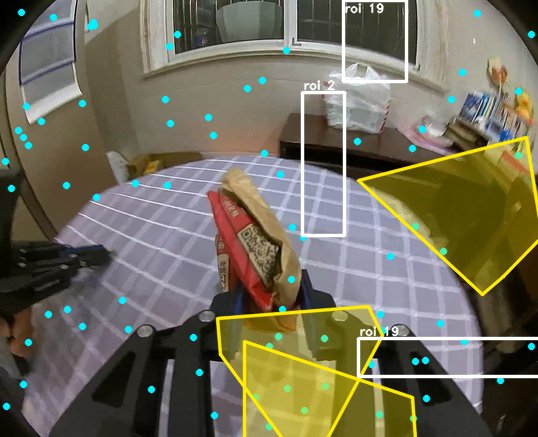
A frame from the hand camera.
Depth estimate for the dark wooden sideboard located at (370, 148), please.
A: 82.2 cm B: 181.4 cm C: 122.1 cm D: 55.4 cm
D
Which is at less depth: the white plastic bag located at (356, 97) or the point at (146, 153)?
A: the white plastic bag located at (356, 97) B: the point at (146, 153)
A
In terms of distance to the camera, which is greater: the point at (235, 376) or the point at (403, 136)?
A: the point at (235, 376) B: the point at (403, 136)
B
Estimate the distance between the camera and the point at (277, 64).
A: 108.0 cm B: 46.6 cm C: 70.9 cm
C
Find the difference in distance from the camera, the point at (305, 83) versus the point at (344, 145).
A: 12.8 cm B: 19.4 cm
B
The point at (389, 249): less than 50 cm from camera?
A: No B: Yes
B
